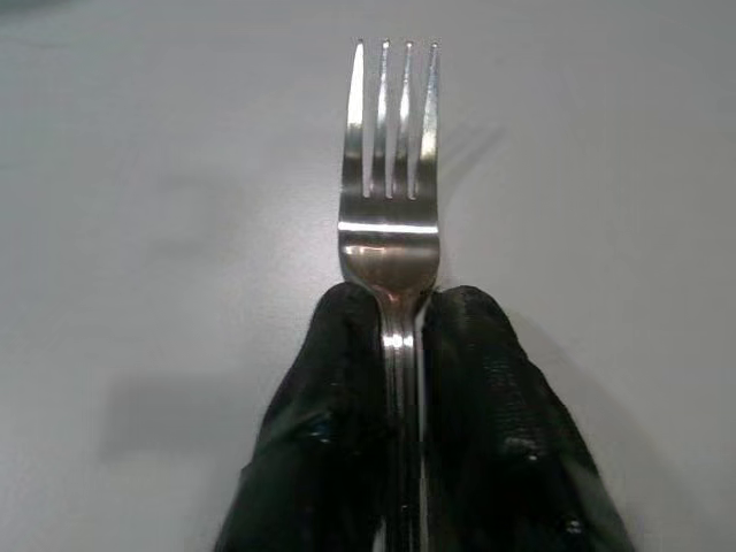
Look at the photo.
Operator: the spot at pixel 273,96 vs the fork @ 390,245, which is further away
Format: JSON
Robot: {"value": "spot at pixel 273,96"}
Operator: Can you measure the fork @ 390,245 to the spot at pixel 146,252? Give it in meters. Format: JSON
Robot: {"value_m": 0.060}
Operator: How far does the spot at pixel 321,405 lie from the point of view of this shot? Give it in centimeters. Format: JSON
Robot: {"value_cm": 6.4}
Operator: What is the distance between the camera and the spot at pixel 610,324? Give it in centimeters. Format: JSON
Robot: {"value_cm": 10.7}
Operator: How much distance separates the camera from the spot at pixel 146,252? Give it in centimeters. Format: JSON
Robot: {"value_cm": 11.3}
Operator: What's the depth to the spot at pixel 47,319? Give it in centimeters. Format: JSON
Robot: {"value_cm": 10.6}
